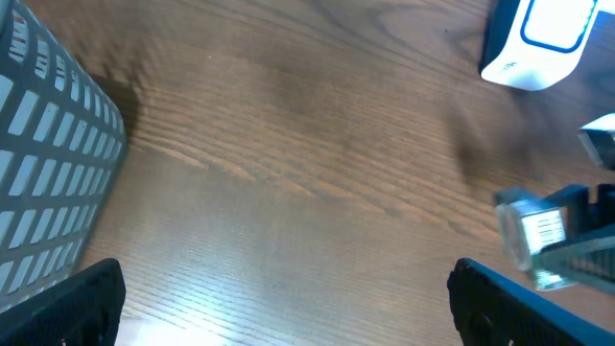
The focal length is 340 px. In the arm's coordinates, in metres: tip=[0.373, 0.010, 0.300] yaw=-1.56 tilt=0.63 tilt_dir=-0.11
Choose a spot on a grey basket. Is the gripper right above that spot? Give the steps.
Grey basket: at (36, 137)
Where the gripper would land: (258, 231)
Offset right in the image ~ -0.143 m
Offset up in the image ~ 0.064 m
Image right, in the arm's axes = (cos(yaw), sin(yaw)) = (cos(-1.56), sin(-1.56)) = (0.011, -1.000)
Image up, in the arm's axes = (-sin(yaw), cos(yaw)) = (1.000, 0.011)
Move = offset right * image right + offset up * image up = -0.143 * (0.011, -1.000) + 0.064 * (1.000, 0.011) = (0.062, 0.144) m
New position = tip + move = (0.373, 0.010) + (0.062, 0.144) = (0.435, 0.154) m
Distance to move = sqrt(0.062**2 + 0.144**2) = 0.157 m
Lined up (within 0.02 m)? 0.157 >= 0.02, so no
